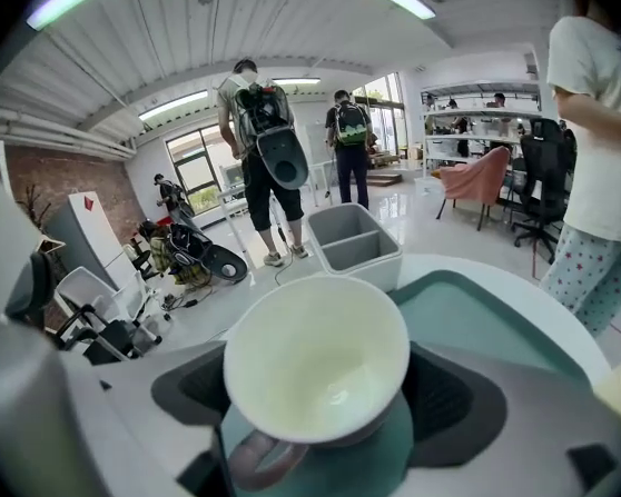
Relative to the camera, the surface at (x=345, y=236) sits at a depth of 0.27 meters.
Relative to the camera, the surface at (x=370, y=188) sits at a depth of 3.43 meters.
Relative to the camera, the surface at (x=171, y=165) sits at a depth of 3.17 meters.
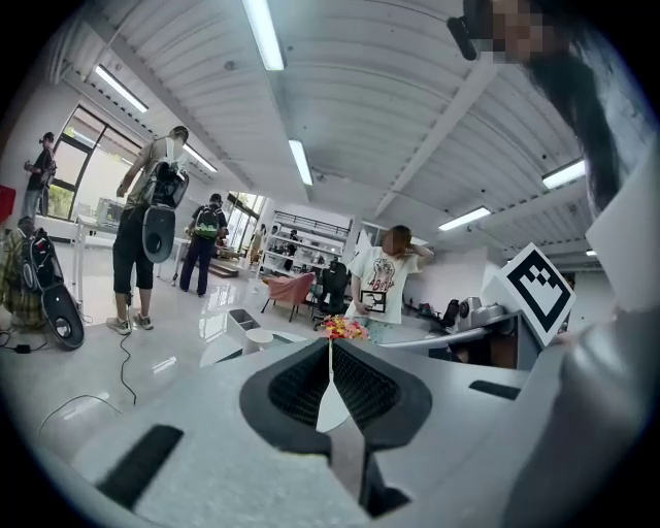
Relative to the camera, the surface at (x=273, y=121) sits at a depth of 1.76 meters.
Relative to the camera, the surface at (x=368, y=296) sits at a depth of 1.19 meters.
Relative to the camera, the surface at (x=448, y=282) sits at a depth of 4.32 meters.
